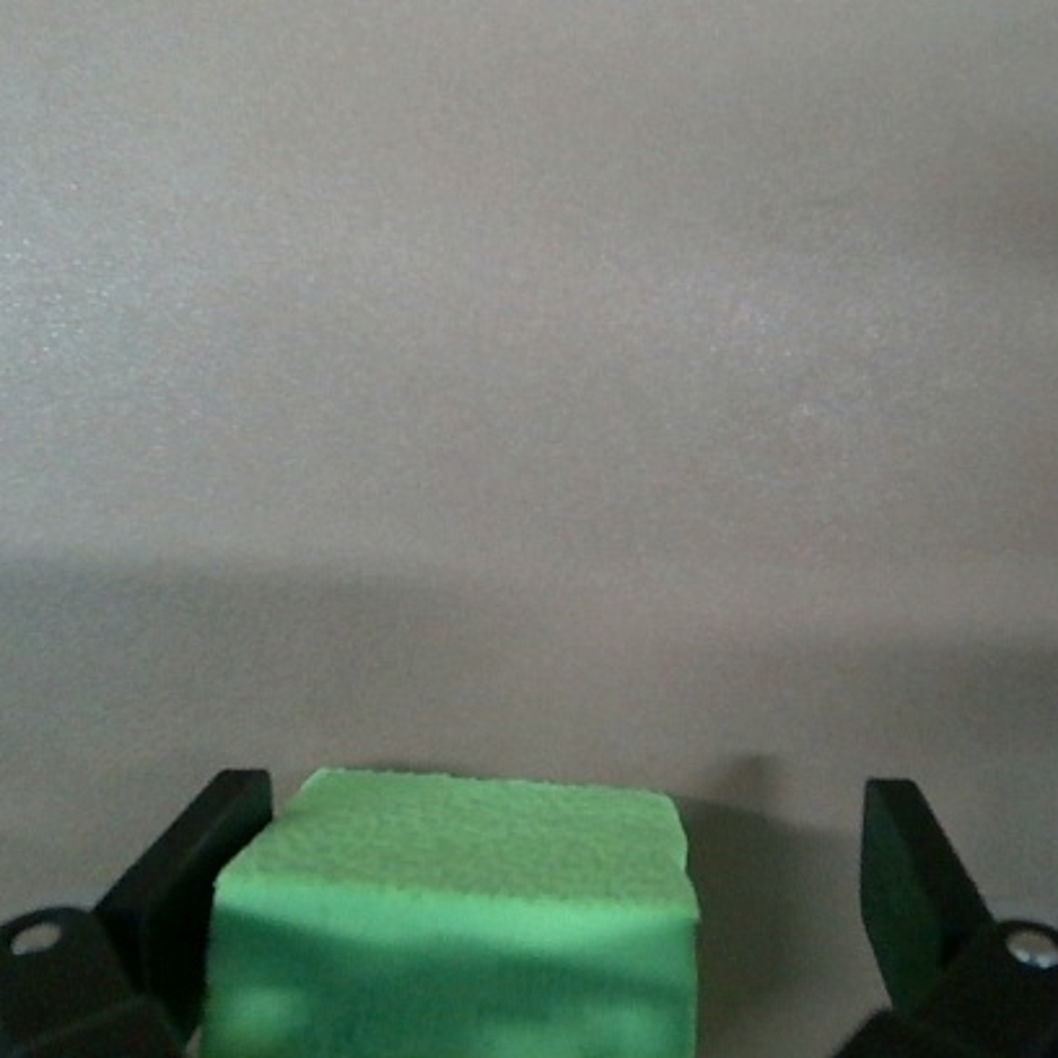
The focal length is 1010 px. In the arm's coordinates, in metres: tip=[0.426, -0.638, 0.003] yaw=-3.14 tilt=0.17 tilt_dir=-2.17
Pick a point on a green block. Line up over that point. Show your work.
Green block: pixel (413, 916)
Spot straight below the gripper: (569, 829)
Gap right in the image: about -0.020 m
Gap up in the image: about 0.005 m, after correcting for the viewing angle (in raw pixels, the point is below the landing spot)
Image right, in the arm's axes = (cos(yaw), sin(yaw)) = (cos(-3.14), sin(-3.14)) = (-1.000, -0.002)
Image up, in the arm's axes = (-sin(yaw), cos(yaw)) = (0.002, -1.000)
Move = gap right * image right + gap up * image up = -0.020 * (-1.000, -0.002) + 0.005 * (0.002, -1.000) = (0.020, -0.005) m
Goal = tip + move = (0.426, -0.638) + (0.020, -0.005) = (0.446, -0.643) m
Length of the move = sqrt(0.020^2 + (-0.005)^2) = 0.021 m
Lined up before the move (within 0.02 m)? 0.021 >= 0.02, so no
